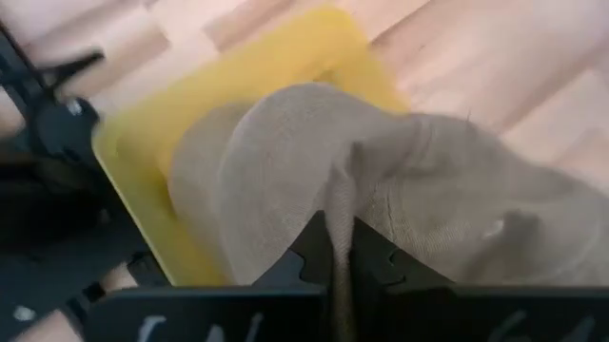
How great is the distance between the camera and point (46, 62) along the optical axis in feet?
0.837

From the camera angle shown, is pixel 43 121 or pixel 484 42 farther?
pixel 484 42

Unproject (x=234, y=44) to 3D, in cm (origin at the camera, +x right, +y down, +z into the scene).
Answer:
(-6.3, -11.3, 26.5)

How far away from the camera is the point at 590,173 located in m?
0.278

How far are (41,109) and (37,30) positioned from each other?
3.00 inches

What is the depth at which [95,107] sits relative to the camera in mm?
256

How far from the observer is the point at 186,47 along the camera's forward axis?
0.262 metres

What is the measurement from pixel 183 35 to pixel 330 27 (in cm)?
12.8

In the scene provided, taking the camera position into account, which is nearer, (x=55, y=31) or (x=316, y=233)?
(x=316, y=233)

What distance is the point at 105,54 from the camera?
0.847 ft

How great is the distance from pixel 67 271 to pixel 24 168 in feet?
0.278

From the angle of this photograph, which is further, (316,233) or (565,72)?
(565,72)

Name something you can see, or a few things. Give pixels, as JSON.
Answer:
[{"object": "tan fabric hat", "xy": [419, 199]}]

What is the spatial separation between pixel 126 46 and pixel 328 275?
28.3cm

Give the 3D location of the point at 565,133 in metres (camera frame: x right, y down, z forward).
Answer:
(0.236, -0.037, 0.278)

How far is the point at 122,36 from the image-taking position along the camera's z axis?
26.0 cm

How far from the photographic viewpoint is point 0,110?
246mm

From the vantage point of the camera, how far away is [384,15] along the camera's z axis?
0.272m
